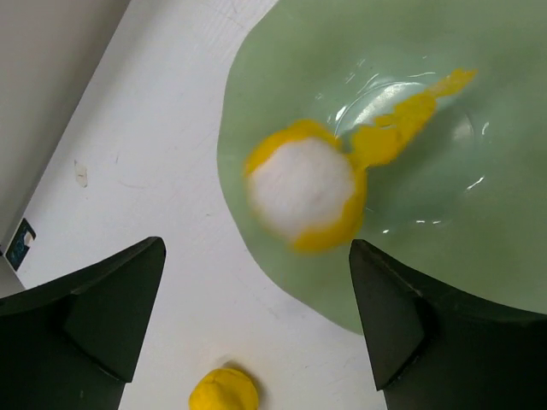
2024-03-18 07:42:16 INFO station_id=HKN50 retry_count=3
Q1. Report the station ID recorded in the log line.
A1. HKN50

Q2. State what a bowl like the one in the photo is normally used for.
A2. Holding or serving food

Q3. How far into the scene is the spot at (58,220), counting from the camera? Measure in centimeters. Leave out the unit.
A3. 43.4

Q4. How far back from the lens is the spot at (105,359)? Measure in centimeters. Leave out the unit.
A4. 9.9

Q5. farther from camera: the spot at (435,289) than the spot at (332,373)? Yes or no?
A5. no

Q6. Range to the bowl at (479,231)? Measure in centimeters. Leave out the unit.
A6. 22.4

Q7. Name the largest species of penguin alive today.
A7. The emperor penguin

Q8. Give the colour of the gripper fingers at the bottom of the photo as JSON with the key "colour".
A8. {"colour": "black"}

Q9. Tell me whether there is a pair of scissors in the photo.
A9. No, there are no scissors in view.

